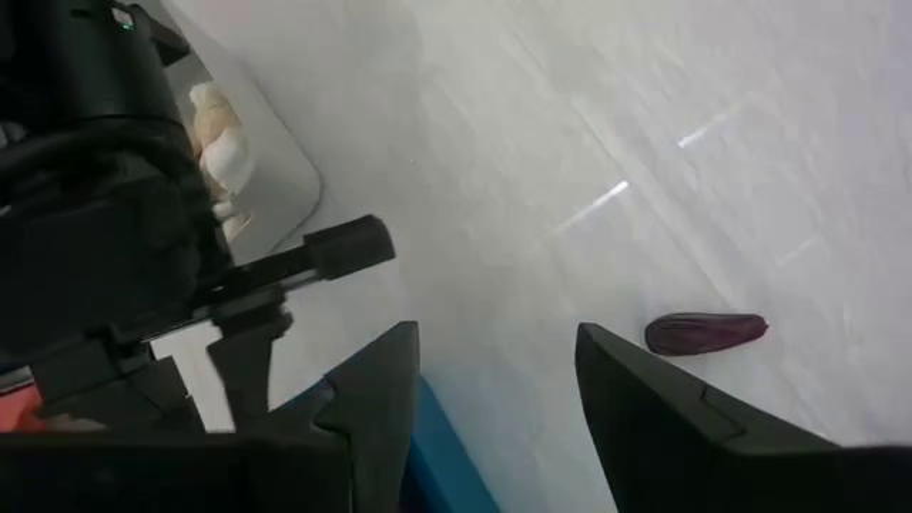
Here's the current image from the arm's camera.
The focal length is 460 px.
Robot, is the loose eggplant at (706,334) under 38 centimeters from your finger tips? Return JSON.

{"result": true}

